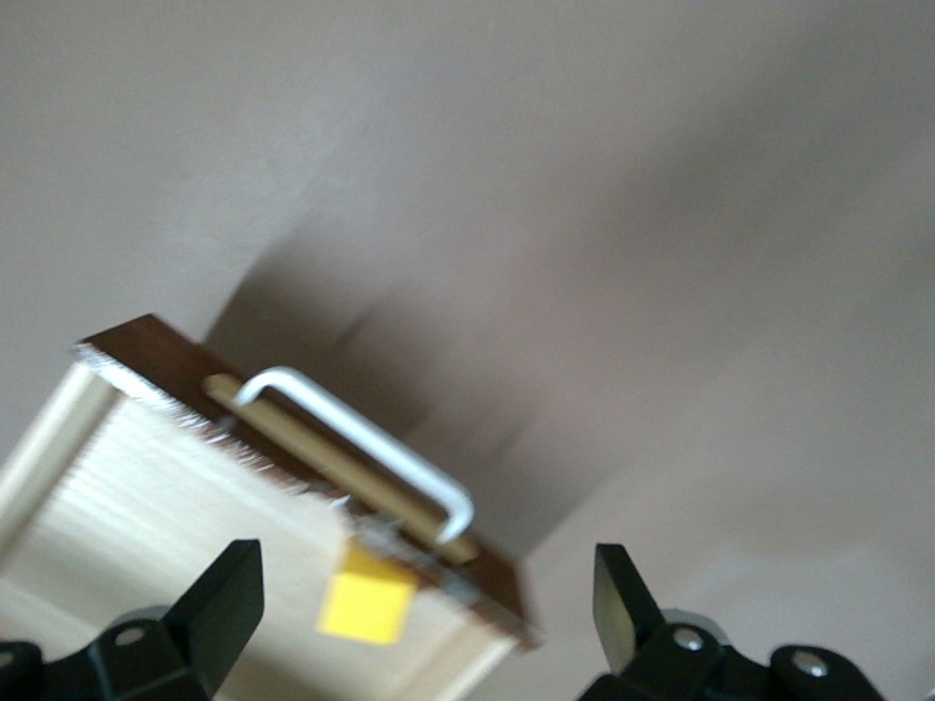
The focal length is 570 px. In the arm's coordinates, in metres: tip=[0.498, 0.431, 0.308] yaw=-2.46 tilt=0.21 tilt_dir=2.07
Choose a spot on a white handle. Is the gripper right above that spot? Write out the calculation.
White handle: at (323, 405)
Going straight down, the gripper lands at: (469, 302)
Offset right in the image ≈ -0.085 m
Offset up in the image ≈ -0.032 m
Image right, in the arm's axes = (cos(yaw), sin(yaw)) = (cos(-2.46), sin(-2.46)) = (-0.777, -0.630)
Image up, in the arm's axes = (-sin(yaw), cos(yaw)) = (0.630, -0.777)
Move = offset right × image right + offset up × image up = -0.085 × (-0.777, -0.630) + (-0.032) × (0.630, -0.777) = (0.046, 0.078) m
Target = tip + move = (0.498, 0.431) + (0.046, 0.078) = (0.544, 0.509) m
Length of the move = √(0.046² + 0.078²) = 0.091 m
Lined up (within 0.02 m)? 0.091 ≥ 0.02, so no
